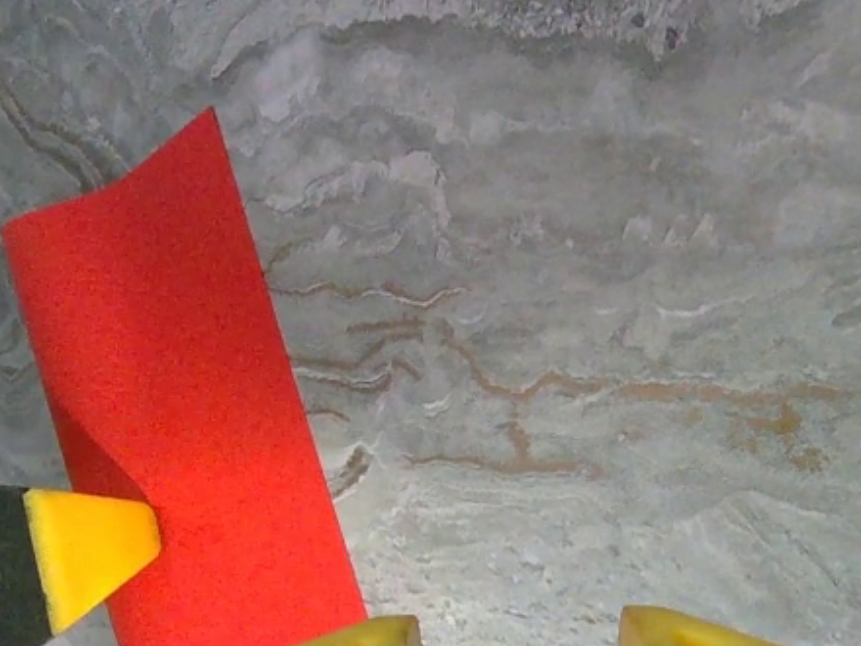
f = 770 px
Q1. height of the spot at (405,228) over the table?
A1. It's 0.0 cm up.

